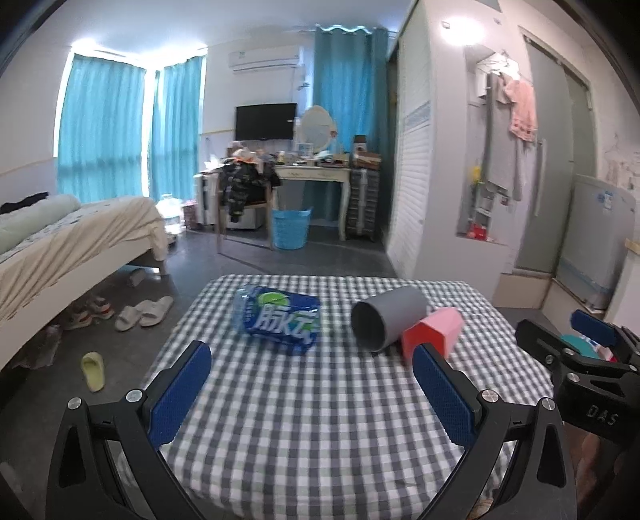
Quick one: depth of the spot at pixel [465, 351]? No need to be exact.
Its depth is about 31 centimetres.
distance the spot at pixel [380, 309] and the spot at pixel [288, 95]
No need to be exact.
It's about 287 centimetres.
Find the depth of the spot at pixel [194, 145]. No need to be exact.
272 centimetres.
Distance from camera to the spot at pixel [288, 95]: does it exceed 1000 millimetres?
yep
